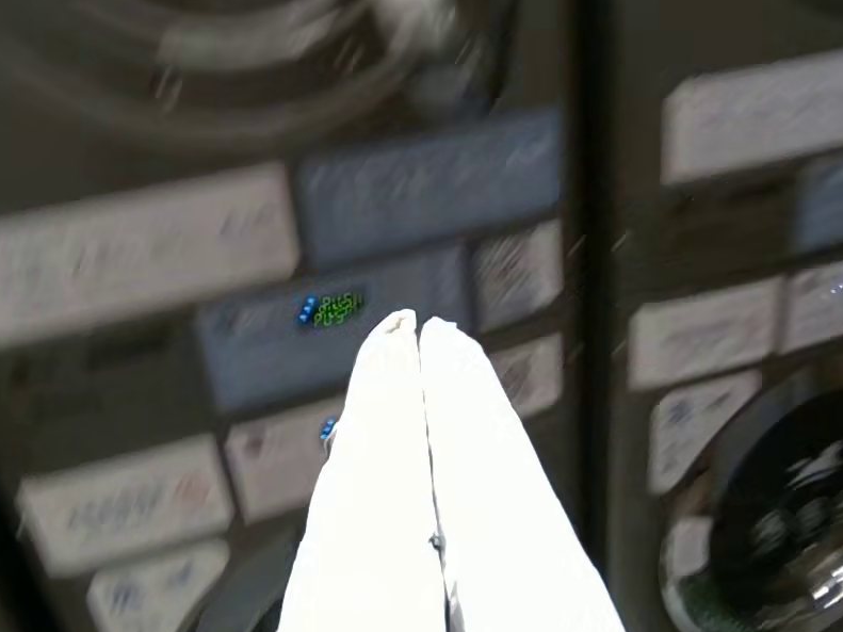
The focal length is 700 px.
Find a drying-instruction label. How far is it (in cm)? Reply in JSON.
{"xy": [142, 500], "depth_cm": 70.7}
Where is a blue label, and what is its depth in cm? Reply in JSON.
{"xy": [402, 194], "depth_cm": 67.0}
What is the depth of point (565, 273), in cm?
78.7
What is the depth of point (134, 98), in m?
0.579
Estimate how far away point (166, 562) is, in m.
0.745
